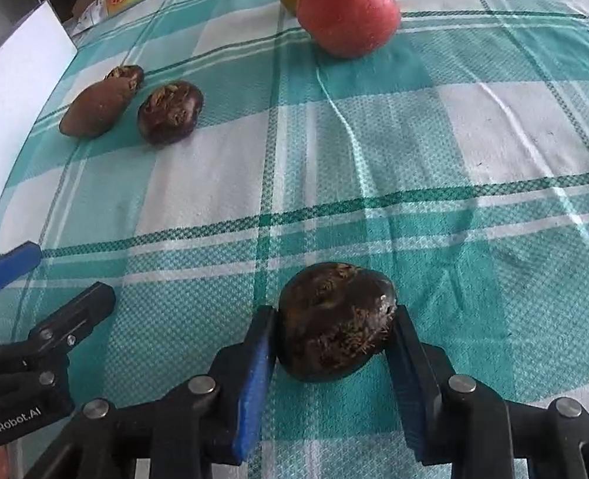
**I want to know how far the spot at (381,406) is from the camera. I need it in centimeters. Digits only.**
11.7

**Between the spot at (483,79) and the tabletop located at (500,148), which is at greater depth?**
spot at (483,79)

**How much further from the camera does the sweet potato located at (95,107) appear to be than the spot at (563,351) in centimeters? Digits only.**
12.2

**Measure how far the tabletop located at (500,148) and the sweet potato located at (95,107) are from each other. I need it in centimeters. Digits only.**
26.7

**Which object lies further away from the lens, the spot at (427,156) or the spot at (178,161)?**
spot at (178,161)

